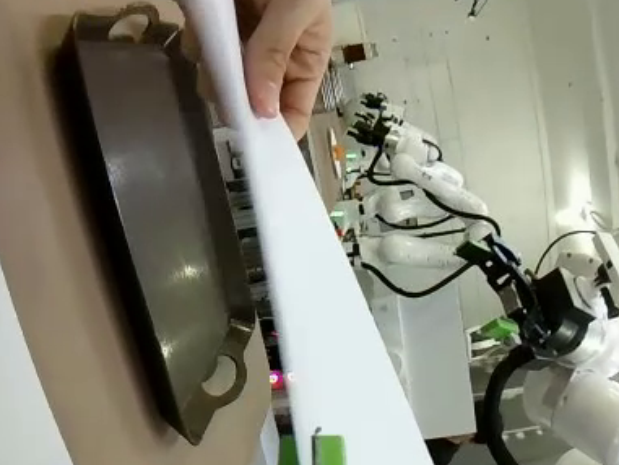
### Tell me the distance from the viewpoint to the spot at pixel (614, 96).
approx. 378.0 centimetres

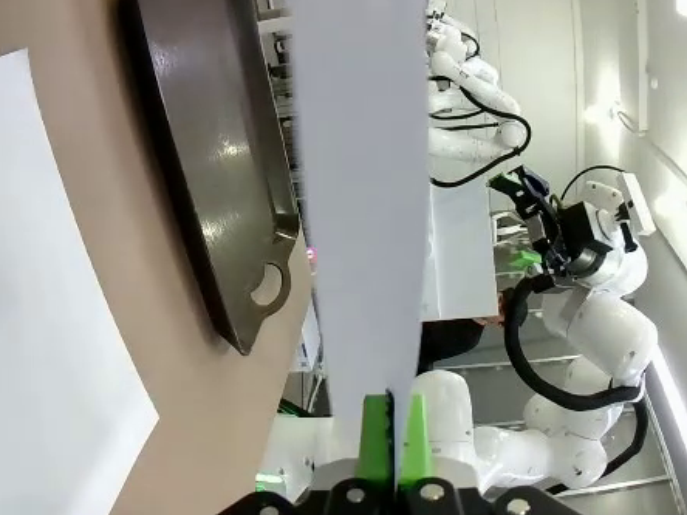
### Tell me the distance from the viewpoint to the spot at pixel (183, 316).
approx. 49.5 centimetres

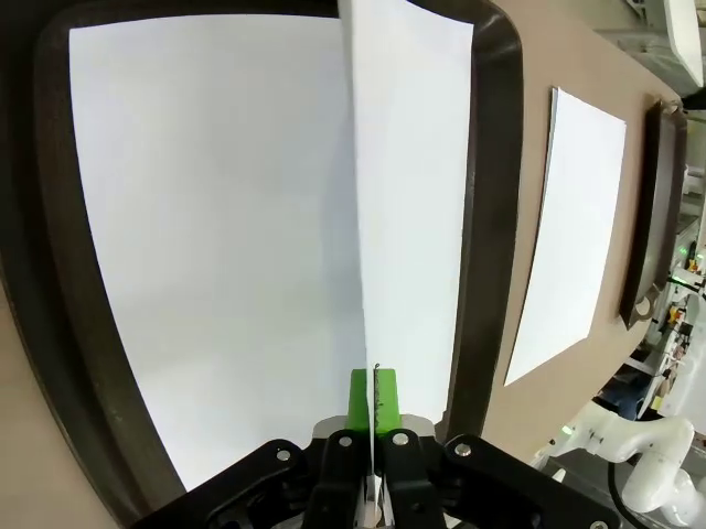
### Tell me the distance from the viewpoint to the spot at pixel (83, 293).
approx. 14.1 centimetres

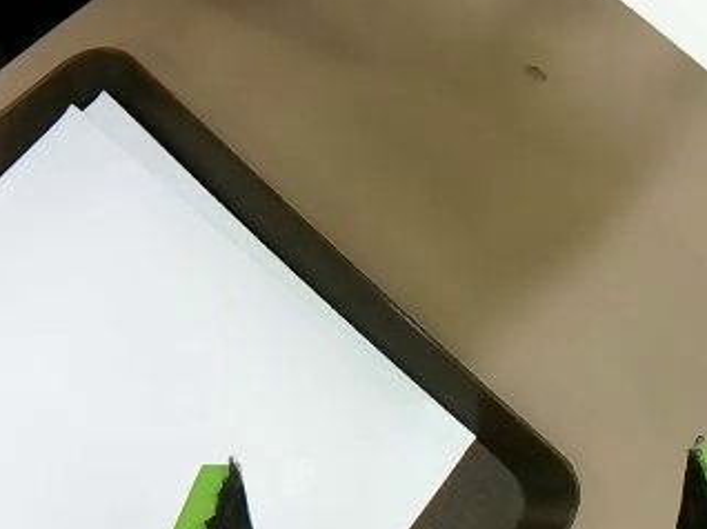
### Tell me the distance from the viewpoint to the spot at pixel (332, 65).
approx. 50.9 centimetres

